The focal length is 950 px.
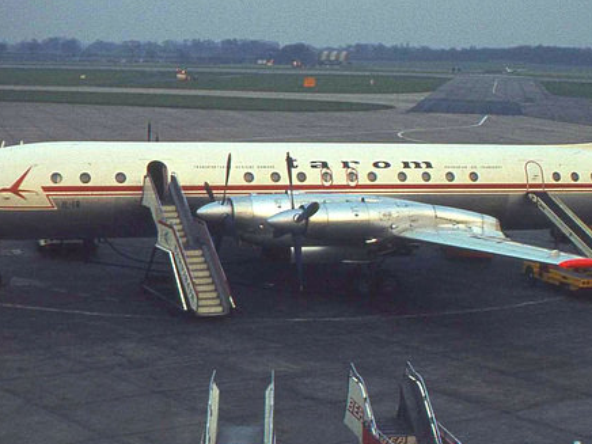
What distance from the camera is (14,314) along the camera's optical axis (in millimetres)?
27507

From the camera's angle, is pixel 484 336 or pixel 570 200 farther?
pixel 570 200

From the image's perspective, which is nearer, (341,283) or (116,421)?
(116,421)

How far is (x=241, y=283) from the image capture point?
105ft

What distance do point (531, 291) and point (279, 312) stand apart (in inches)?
349

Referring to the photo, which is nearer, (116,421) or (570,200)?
(116,421)

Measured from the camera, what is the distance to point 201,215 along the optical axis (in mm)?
28329

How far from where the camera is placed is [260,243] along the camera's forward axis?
28.5m

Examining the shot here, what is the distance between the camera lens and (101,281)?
31770 mm

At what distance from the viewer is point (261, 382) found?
21.7 m

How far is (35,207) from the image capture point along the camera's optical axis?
99.2 feet

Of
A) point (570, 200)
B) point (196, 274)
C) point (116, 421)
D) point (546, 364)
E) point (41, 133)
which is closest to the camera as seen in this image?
point (116, 421)

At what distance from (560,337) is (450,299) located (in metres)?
5.01

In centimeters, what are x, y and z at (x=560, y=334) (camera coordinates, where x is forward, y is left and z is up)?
(2604, -729, -311)

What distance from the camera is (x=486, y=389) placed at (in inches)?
843

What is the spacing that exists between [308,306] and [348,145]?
7347 millimetres

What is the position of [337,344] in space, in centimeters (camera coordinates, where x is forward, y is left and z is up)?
(2503, -109, -321)

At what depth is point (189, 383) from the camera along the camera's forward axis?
21.6 metres

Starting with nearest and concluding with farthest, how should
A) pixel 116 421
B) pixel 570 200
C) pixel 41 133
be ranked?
pixel 116 421 → pixel 570 200 → pixel 41 133

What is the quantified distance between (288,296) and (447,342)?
6.47 m

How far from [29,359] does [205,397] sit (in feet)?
17.2

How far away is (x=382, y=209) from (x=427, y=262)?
769 centimetres

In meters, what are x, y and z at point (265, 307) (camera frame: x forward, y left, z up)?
(28.75, 0.92, -2.57)
